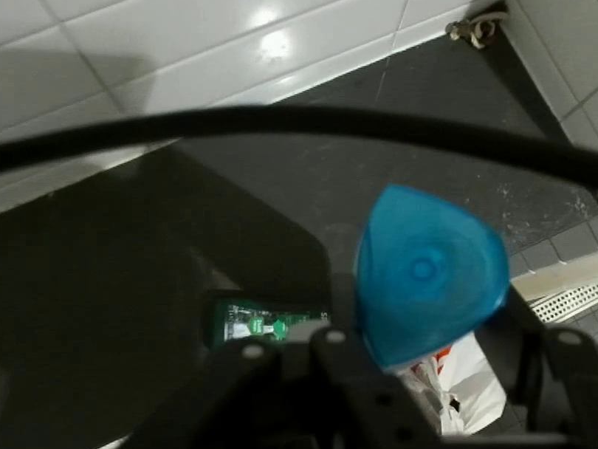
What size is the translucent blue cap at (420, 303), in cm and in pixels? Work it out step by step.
True size: about 4.8 cm
Edge pixels: (401, 363), (454, 205)
Size in the image = sqrt((454 - 401)^2 + (363 - 205)^2) = 167 px
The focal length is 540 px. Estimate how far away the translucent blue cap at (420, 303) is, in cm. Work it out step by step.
Depth = focal length * true size / size in the image = 540 * 4.8 / 167 = 15.5 cm
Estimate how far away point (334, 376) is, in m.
0.106
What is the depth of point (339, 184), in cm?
46.5
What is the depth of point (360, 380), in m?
0.101
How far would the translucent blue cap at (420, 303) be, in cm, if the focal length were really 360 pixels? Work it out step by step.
Depth = focal length * true size / size in the image = 360 * 4.8 / 167 = 10.3 cm
